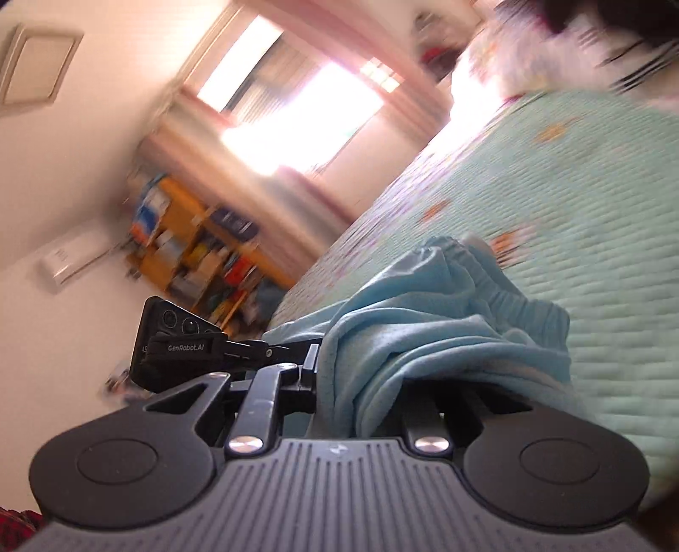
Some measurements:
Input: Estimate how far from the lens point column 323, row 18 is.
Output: 1.88 metres.
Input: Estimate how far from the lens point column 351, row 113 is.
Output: 2.85 metres.
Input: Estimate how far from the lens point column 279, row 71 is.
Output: 2.81 metres.
